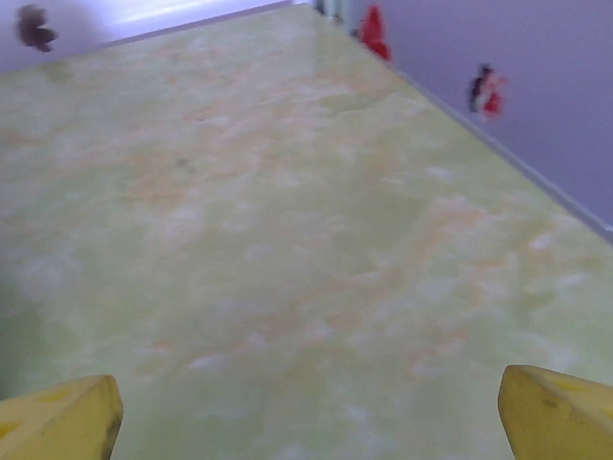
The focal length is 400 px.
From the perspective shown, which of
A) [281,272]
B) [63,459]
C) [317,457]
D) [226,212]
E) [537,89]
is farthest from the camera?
[537,89]

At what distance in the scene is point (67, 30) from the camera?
394 millimetres

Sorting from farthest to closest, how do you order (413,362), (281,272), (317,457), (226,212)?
(226,212) > (281,272) > (413,362) > (317,457)

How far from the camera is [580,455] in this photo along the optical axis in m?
0.068

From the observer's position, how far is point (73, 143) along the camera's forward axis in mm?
290

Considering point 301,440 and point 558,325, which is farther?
point 558,325

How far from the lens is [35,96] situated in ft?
1.113

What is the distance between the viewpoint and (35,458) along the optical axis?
0.216 ft

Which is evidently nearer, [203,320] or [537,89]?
[203,320]

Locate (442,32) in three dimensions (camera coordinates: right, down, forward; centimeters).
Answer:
(12.1, -17.7, 35.6)

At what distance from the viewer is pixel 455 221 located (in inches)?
8.65

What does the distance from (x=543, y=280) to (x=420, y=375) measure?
0.081 meters

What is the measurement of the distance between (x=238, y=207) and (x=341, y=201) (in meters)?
0.061

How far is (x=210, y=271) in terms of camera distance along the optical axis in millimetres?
206

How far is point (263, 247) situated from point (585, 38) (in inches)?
9.36

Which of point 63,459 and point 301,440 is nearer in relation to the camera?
point 63,459

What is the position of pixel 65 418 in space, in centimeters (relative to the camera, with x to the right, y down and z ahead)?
(-4.6, 3.6, 7.4)

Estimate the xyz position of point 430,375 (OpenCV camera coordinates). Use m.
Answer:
(0.052, 0.061, 0.164)

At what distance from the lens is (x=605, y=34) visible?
0.781 ft

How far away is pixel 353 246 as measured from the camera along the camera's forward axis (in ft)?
0.695

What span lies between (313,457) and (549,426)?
0.095m

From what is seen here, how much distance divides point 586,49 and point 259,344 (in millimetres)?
266

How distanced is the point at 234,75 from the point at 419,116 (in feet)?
0.534
